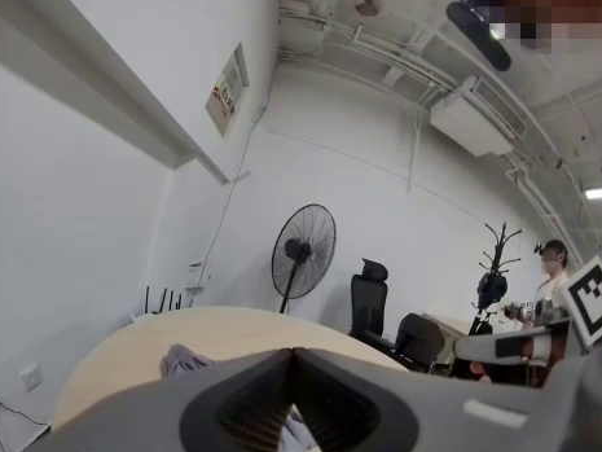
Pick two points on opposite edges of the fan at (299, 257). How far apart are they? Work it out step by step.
True size ≈ 74.5 cm
Endpoints: (282, 294), (324, 209)
Size in pixels = √((324 - 282)² + (294 - 209)²) = 95 px
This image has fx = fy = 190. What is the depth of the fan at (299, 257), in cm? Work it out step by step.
Distance from the camera = focal length · true size / size in pixels = 190 · 74.5 / 95 = 149.0 cm
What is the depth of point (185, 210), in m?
1.185
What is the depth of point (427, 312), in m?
1.981
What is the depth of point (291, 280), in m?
1.588
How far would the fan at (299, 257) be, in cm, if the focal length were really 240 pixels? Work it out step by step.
Distance from the camera = focal length · true size / size in pixels = 240 · 74.5 / 95 = 188.2 cm
